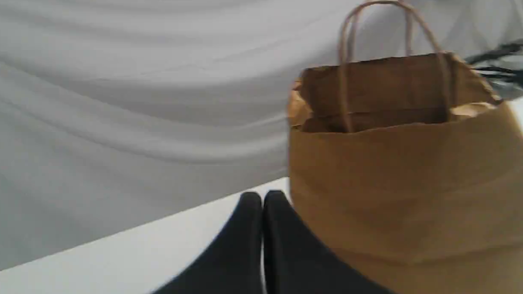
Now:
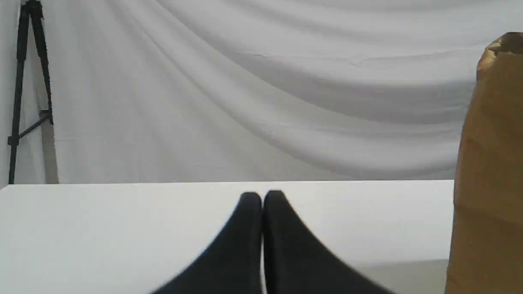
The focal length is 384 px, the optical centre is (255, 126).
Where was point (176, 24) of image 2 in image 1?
out of view
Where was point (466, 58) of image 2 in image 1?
[299, 42]
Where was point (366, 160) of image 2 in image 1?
[239, 152]
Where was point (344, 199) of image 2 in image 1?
[220, 218]
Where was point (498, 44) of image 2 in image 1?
[300, 83]
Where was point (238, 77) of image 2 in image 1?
[90, 107]
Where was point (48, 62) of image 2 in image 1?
out of view
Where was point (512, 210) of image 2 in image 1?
[332, 240]
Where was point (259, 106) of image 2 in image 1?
[122, 130]
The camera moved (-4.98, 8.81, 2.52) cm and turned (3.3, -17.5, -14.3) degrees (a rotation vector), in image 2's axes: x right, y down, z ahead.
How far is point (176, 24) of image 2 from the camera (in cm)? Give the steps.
Match in image 1: out of view, so can't triangulate
Estimated depth ≈ 111.8 cm
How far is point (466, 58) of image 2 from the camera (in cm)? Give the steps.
Match in image 1: (299, 42)
Lens distortion: small
Corrected for the turn = (299, 42) rotated by (-3.3, 17.5, 14.3) degrees = (443, 88)
Parallax in y = 88 − 58 = 30 px
Pixels from centre = 88 − 126 = -38 px
Depth = (focal length × move down − pixels from centre × move ahead) / parallax = (384 × 8.81 − (-38) × 2.52) / 30 = (3383.04 − (-95.76)) / 30 = 3478.8 / 30 = 116.0 cm
